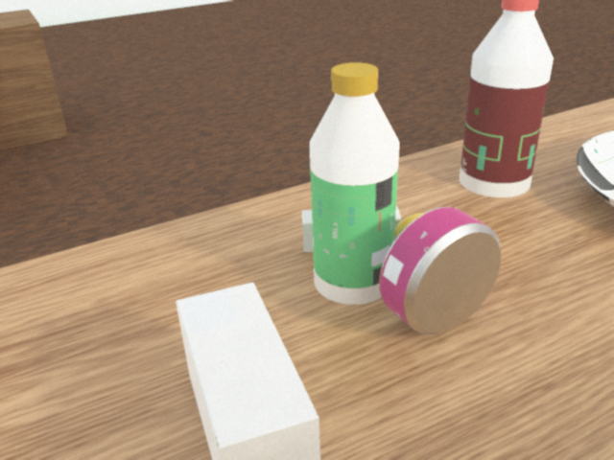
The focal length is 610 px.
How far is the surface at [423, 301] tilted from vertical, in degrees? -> 0
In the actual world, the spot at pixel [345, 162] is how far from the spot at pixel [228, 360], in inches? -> 6.0
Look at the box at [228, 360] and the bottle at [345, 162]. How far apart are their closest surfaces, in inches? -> 3.1
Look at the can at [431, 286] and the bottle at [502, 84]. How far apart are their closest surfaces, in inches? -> 6.1
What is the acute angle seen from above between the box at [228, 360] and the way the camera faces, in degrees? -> 19
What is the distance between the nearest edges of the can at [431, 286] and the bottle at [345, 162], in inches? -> 0.9
